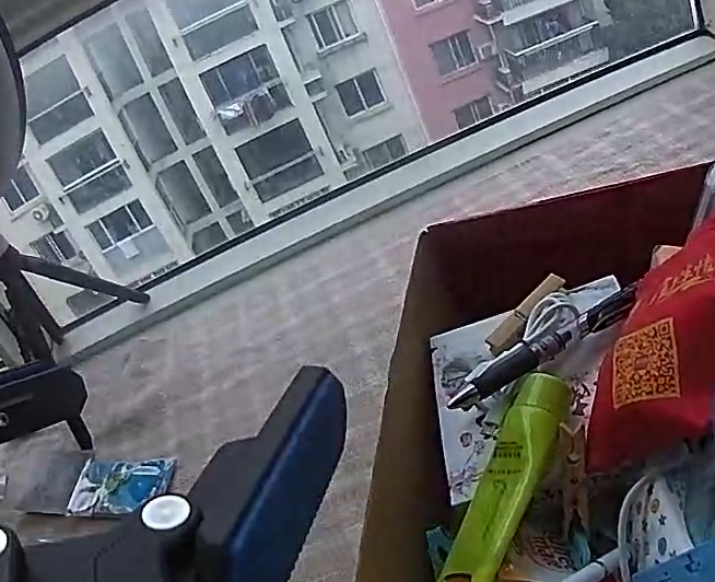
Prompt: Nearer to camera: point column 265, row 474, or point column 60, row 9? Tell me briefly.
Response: Point column 265, row 474 is closer to the camera.

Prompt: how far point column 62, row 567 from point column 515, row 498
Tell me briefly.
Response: It's about 243 mm.

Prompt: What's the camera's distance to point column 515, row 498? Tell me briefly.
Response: 291 mm or so.

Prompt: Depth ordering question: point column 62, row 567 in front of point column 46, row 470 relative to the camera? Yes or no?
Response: yes

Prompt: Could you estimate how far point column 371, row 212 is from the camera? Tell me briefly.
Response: That's 683 mm.

